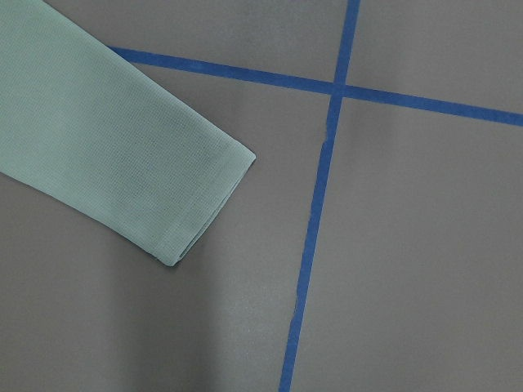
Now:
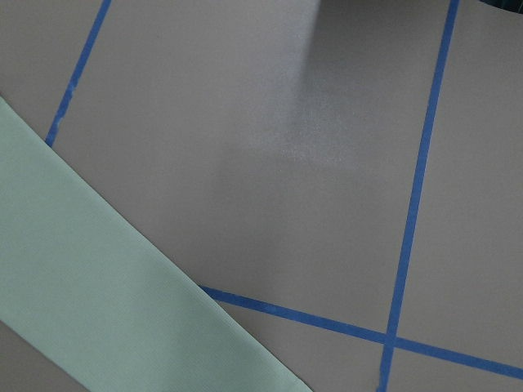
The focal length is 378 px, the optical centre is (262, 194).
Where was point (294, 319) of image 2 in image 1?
[225, 75]
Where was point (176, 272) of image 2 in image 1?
[77, 31]
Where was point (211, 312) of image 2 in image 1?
[126, 75]
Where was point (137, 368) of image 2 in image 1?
[52, 145]
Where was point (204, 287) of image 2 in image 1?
[114, 48]
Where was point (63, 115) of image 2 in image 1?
out of view
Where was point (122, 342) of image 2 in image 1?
[28, 119]
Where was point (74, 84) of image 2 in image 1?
out of view
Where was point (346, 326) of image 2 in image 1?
[286, 77]
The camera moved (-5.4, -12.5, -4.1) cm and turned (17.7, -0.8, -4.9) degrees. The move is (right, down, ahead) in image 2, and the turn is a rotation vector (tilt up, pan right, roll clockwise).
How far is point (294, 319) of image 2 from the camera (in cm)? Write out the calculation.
Same point in image 1: (225, 75)
Lens distortion: small
Corrected for the turn = (225, 75) rotated by (-17.7, 0.8, 4.9) degrees = (237, 193)
Disparity in y = 193 - 319 = -126 px
Pixels from centre = 193 - 194 = -1 px
Depth = (focal length * move down - pixels from centre * move ahead) / disparity = (378 * (-12.5) - (-1) * (-4.1)) / (-126) = (-4725 - 4.1) / (-126) = -4729.1 / (-126) = 37.5 cm
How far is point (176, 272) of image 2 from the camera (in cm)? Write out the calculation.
Same point in image 1: (77, 31)
Lens distortion: small
Corrected for the turn = (77, 31) rotated by (-17.7, 0.8, 4.9) degrees = (107, 144)
Disparity in y = 144 - 272 = -128 px
Pixels from centre = 144 - 194 = -50 px
Depth = (focal length * move down - pixels from centre * move ahead) / disparity = (378 * (-12.5) - (-50) * (-4.1)) / (-128) = (-4725 - 205) / (-128) = -4930 / (-128) = 38.5 cm
